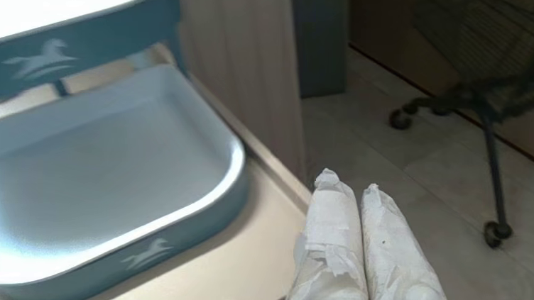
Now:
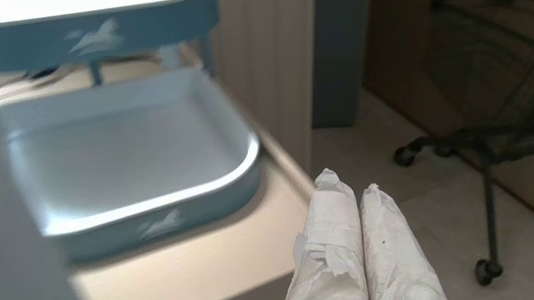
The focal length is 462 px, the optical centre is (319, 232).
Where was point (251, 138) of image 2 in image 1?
[234, 143]
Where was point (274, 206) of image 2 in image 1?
[268, 213]
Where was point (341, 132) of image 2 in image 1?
[333, 100]
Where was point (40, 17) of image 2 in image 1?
out of view
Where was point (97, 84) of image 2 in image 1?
[63, 96]
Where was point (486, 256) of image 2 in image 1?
[494, 217]
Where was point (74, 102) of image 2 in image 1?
[41, 119]
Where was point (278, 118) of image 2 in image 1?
[265, 100]
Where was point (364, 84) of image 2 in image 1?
[351, 44]
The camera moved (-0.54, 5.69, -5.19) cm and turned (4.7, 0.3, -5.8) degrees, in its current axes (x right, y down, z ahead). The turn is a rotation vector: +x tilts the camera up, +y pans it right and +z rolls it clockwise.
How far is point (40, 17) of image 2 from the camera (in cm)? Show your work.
In image 1: out of view, so can't triangulate
Depth ≈ 45.9 cm
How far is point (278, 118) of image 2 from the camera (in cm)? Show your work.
In image 1: (265, 100)
Lens distortion: small
Corrected for the turn = (265, 100) rotated by (-4.7, -0.3, 5.8) degrees = (275, 135)
Parallax in y = 135 − 118 = 17 px
Pixels from centre = 135 − 232 = -97 px
Depth = (focal length × move down − pixels from centre × move ahead) ÷ parallax = (462 × 5.69 − (-97) × (-5.19)) ÷ 17 = (2628.78 − 503.43) ÷ 17 = 2125.35 ÷ 17 = 125.0 cm
